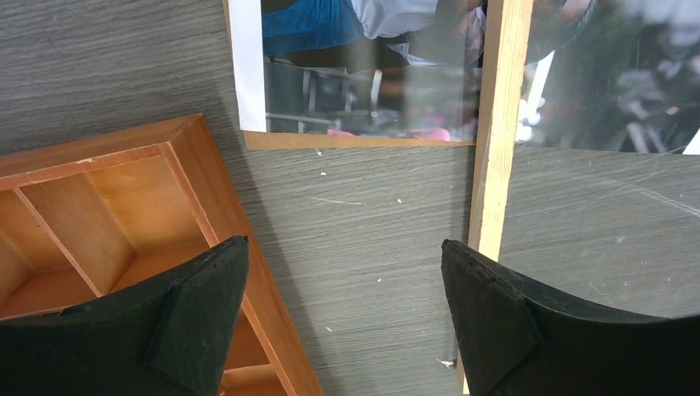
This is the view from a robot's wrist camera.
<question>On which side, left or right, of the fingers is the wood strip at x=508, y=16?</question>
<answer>Right</answer>
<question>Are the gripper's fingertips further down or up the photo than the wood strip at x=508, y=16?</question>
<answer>Down</answer>
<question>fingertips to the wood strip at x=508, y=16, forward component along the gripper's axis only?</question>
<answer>3.8in</answer>
